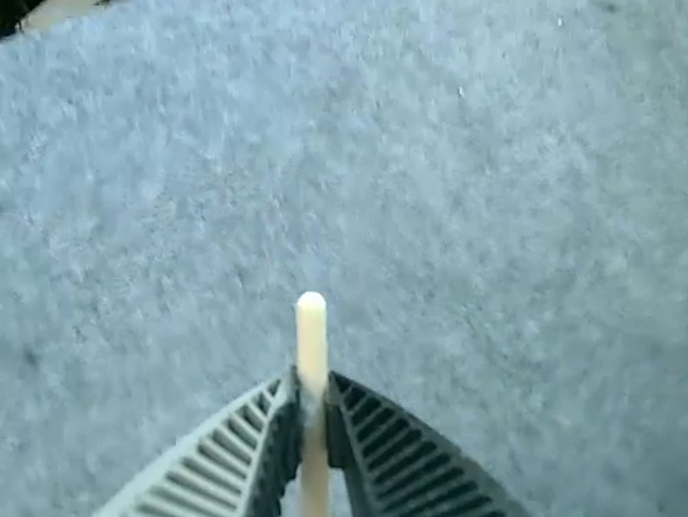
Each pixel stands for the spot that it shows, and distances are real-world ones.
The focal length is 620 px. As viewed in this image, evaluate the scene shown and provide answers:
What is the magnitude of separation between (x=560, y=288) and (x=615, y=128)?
0.088 metres

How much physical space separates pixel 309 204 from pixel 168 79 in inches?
3.72

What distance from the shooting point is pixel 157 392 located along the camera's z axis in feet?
0.765

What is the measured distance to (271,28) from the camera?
30.8 centimetres

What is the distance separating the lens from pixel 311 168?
0.899ft

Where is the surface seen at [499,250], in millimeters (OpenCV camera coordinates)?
(64, -3, 254)

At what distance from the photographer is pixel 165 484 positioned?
0.295ft

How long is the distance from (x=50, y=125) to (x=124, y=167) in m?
0.042

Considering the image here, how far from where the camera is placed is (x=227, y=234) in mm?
261

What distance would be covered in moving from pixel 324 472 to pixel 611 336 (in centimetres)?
15.7

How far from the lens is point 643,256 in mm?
255

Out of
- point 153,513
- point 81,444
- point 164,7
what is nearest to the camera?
point 153,513

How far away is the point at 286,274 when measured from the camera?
0.828 ft

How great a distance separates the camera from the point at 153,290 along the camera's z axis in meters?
0.251

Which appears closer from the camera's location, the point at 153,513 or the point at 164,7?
the point at 153,513

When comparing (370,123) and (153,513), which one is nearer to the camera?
(153,513)

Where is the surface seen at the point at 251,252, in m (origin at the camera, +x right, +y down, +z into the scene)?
(-0.038, -0.002, 0.257)

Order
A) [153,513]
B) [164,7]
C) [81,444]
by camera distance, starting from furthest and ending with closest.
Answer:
[164,7] > [81,444] > [153,513]

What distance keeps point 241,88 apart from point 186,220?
7.1 centimetres

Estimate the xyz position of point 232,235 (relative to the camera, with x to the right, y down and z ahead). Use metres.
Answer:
(-0.046, -0.009, 0.261)

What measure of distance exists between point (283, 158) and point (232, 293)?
66 mm

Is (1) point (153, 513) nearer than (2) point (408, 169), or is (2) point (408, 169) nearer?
(1) point (153, 513)

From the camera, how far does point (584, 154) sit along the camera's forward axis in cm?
27.5
